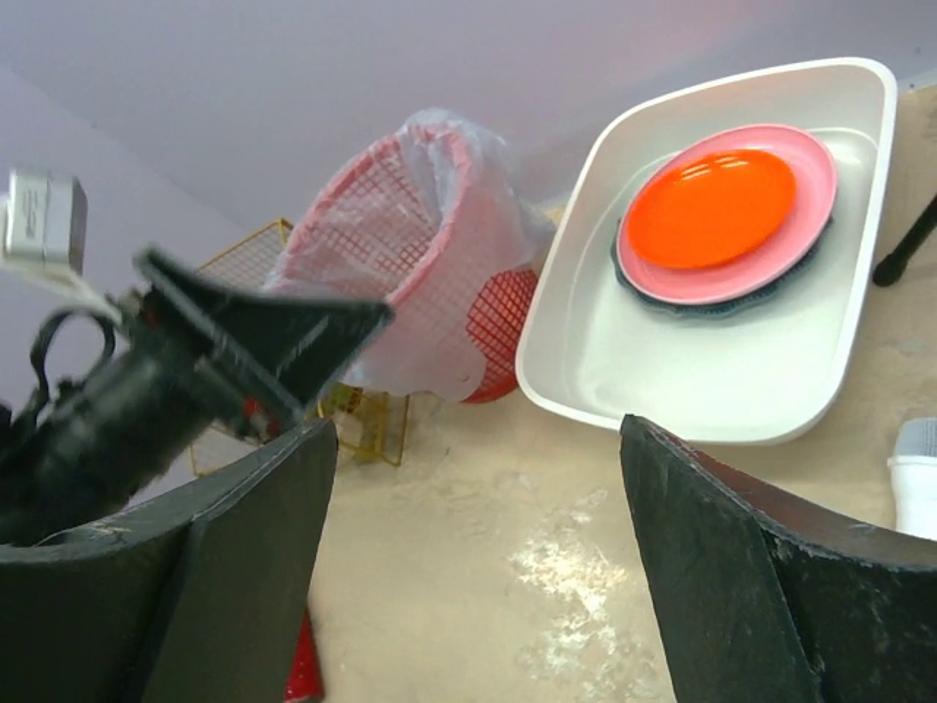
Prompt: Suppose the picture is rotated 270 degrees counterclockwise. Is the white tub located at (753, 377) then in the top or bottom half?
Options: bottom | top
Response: bottom

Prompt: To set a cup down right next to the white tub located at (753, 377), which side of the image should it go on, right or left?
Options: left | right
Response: right

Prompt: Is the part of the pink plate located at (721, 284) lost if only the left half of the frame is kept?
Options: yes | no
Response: yes

